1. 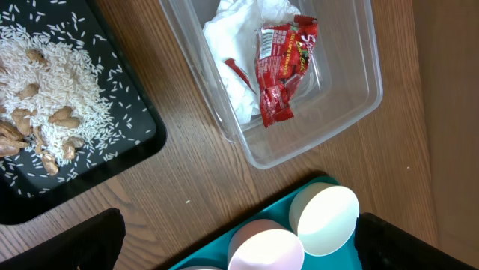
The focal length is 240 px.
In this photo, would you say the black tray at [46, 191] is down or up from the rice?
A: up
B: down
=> B
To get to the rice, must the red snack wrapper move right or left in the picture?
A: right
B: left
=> B
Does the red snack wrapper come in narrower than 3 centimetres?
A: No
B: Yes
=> A
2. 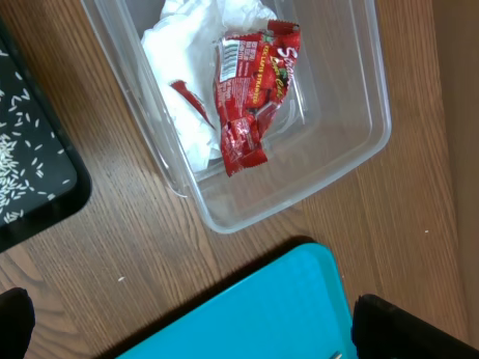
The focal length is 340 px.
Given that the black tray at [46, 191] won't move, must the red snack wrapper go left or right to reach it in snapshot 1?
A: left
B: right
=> A
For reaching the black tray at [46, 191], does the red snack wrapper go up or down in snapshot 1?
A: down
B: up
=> A
